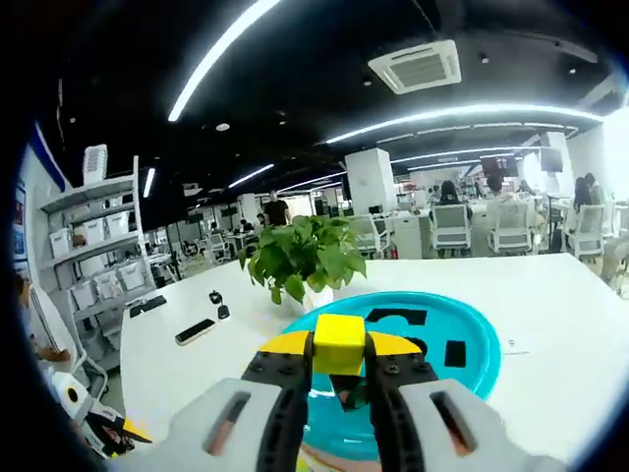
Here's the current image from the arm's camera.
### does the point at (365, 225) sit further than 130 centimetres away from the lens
yes

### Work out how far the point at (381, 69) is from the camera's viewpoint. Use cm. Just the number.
157

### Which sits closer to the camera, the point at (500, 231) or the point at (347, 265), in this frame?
point at (347, 265)

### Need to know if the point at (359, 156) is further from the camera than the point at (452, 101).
yes

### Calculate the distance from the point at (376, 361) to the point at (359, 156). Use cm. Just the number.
556

